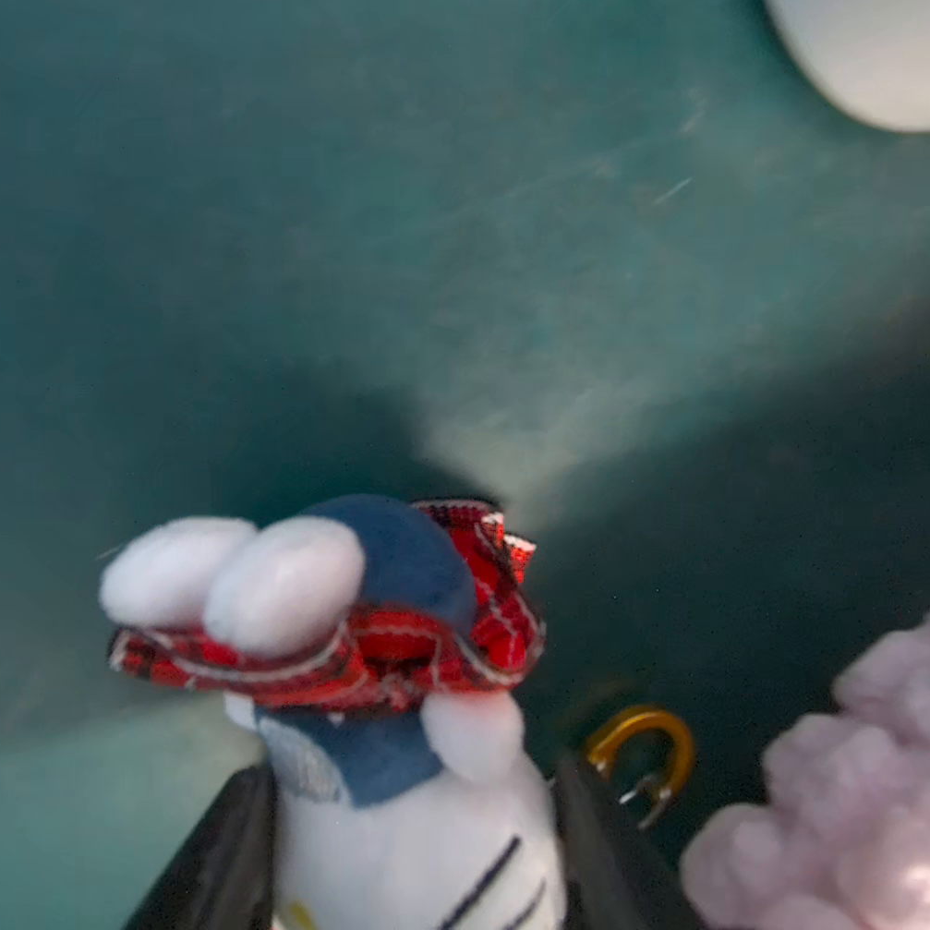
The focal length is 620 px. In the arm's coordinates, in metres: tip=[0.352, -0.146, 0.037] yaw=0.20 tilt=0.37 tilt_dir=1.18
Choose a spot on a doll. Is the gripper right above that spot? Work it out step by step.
Doll: pixel (404, 857)
Where the gripper would land: (420, 766)
Offset right in the picture: about -0.006 m
Offset up in the picture: about 0.002 m
Picture right, in the arm's axes = (cos(yaw), sin(yaw)) = (cos(0.20), sin(0.20)) = (0.980, 0.199)
Picture up, in the arm's axes = (-sin(yaw), cos(yaw)) = (-0.199, 0.980)
Move = offset right * picture right + offset up * picture up = -0.006 * (0.980, 0.199) + 0.002 * (-0.199, 0.980) = (-0.006, 0.001) m
Goal = tip + move = (0.352, -0.146) + (-0.006, 0.001) = (0.346, -0.145) m
Distance to move = sqrt((-0.006)^2 + 0.001^2) = 0.006 m
Lined up (within 0.02 m)? 0.006 < 0.02, so yes
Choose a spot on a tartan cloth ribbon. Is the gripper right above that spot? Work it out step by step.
Tartan cloth ribbon: pixel (380, 668)
Where the gripper would land: (420, 766)
Offset right in the picture: about -0.007 m
Offset up in the picture: about 0.021 m
Picture right, in the arm's axes = (cos(yaw), sin(yaw)) = (cos(0.20), sin(0.20)) = (0.980, 0.199)
Picture up, in the arm's axes = (-sin(yaw), cos(yaw)) = (-0.199, 0.980)
Move = offset right * picture right + offset up * picture up = -0.007 * (0.980, 0.199) + 0.021 * (-0.199, 0.980) = (-0.011, 0.019) m
Goal = tip + move = (0.352, -0.146) + (-0.011, 0.019) = (0.341, -0.127) m
Distance to move = sqrt((-0.011)^2 + 0.019^2) = 0.022 m
Lined up (within 0.02 m)? 0.022 >= 0.02, so no
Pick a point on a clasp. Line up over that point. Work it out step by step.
Clasp: pixel (646, 742)
Where the gripper would land: (420, 766)
Offset right in the picture: about 0.054 m
Offset up in the picture: about -0.020 m (measured in the arm's xy plane; from this camera angle, the point appears above the landing spot)
Picture right, in the arm's axes = (cos(yaw), sin(yaw)) = (cos(0.20), sin(0.20)) = (0.980, 0.199)
Picture up, in the arm's axes = (-sin(yaw), cos(yaw)) = (-0.199, 0.980)
Move = offset right * picture right + offset up * picture up = 0.054 * (0.980, 0.199) + (-0.020) * (-0.199, 0.980) = (0.057, -0.009) m
Goal = tip + move = (0.352, -0.146) + (0.057, -0.009) = (0.409, -0.155) m
Distance to move = sqrt(0.057^2 + (-0.009)^2) = 0.058 m
Lined up already (within 0.02 m)? 0.058 >= 0.02, so no
